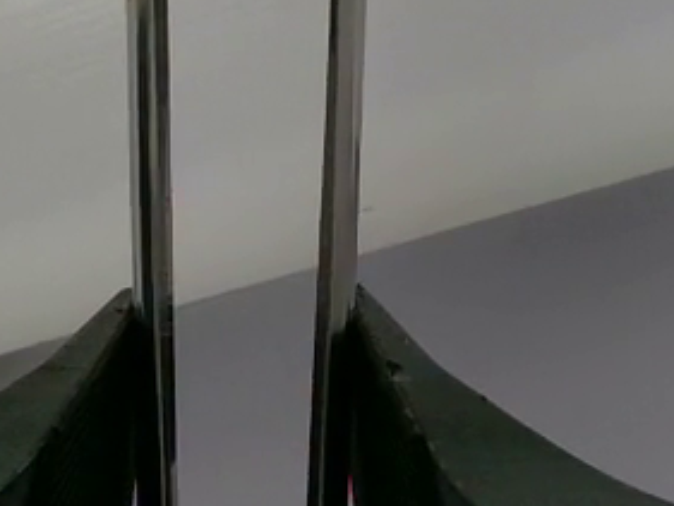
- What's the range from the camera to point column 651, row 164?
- 37 cm.
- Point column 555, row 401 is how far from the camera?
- 38 cm.
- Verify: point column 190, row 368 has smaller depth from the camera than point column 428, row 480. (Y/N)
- N.
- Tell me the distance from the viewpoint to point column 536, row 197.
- 37 cm.
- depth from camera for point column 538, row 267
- 40 cm.
